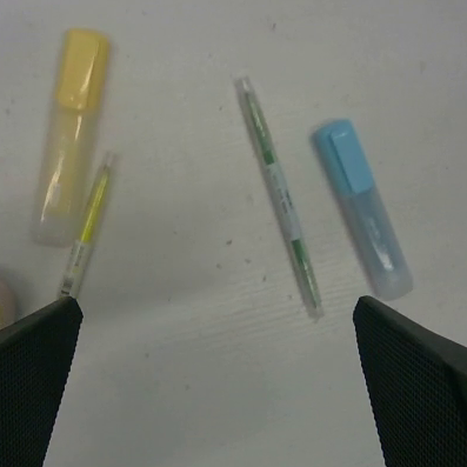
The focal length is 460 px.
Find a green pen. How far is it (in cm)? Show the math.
Pixel: (288, 219)
Edge pixels: (241, 78), (319, 316)
Size in pixels = sqrt((319 - 241)^2 + (316 - 78)^2) = 250 px
True size ≈ 15.5 cm
Depth = focal length * true size / size in pixels = 460 * 15.5 / 250 = 28.5 cm
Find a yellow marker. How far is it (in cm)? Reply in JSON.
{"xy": [84, 244], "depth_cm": 26.0}
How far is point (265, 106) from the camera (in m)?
0.277
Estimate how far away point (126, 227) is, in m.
0.267
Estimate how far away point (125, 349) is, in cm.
27.3
